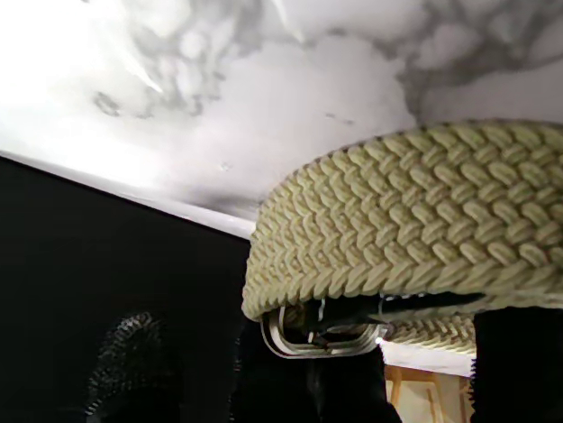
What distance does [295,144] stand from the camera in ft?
0.363

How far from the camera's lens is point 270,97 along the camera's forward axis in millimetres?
96

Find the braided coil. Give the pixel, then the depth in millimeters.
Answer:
[443,216], 82 millimeters

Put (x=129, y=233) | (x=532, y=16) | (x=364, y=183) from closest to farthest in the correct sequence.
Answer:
(x=532, y=16) < (x=364, y=183) < (x=129, y=233)

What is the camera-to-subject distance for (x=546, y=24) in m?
0.064

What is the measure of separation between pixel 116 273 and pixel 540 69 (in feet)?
0.418

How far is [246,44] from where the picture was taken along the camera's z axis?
0.084 m

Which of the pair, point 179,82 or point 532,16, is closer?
point 532,16

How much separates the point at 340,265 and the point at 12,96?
76 millimetres

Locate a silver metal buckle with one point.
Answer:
(319, 335)

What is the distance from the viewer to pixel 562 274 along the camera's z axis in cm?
7.3

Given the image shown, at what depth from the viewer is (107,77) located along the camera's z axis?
10.1 cm

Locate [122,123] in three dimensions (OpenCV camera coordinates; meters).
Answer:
(-0.033, -0.019, 0.117)

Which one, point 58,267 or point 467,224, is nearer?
point 467,224

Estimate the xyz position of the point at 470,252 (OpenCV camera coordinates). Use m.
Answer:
(0.032, 0.007, 0.078)

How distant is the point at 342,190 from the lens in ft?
0.318

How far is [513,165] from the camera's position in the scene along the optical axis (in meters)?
0.080

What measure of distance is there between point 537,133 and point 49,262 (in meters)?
0.128

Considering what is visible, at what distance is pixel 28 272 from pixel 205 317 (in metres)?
0.050
